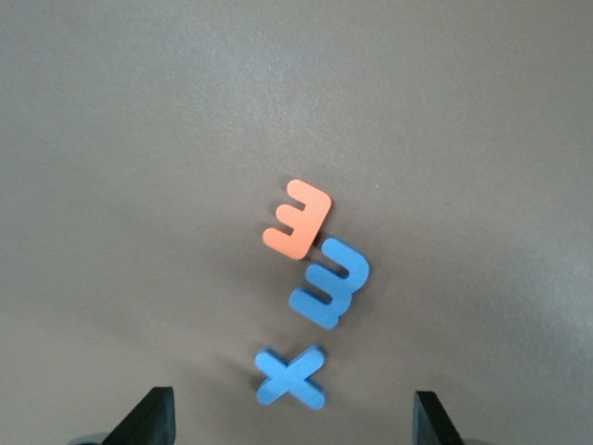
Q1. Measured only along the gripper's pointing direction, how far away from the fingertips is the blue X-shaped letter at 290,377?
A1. 3 cm

